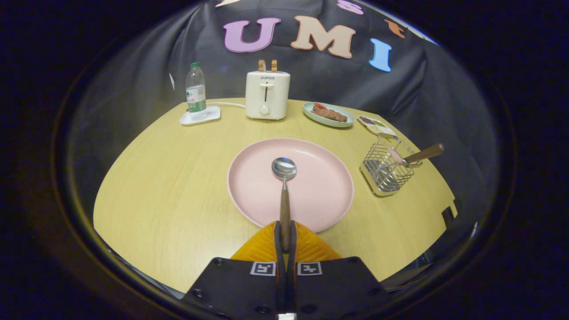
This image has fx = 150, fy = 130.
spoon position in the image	column 284, row 191
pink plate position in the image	column 249, row 178
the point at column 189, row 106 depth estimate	34 cm
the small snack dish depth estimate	54 cm
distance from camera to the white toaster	35 cm
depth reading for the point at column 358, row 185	27 cm
